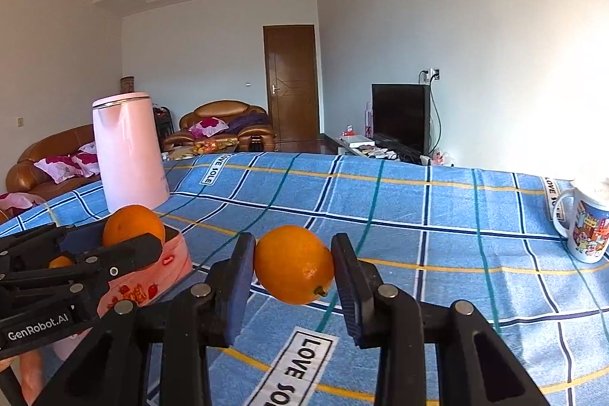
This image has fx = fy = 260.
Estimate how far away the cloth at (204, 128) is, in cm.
367.2
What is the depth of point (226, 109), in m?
3.877
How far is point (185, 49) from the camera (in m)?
3.863
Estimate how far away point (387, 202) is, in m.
0.359
